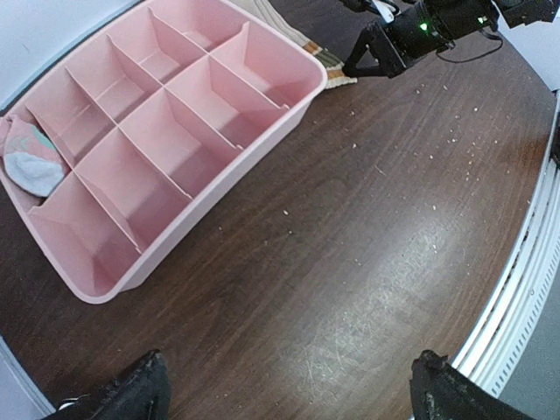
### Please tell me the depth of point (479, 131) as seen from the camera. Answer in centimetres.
40.0 centimetres

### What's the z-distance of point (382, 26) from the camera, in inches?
10.1 inches

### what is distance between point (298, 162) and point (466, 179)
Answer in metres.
0.251 metres

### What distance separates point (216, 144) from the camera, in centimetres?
28.1 centimetres

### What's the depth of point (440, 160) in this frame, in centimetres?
36.9 centimetres

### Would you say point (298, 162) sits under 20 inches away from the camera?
yes

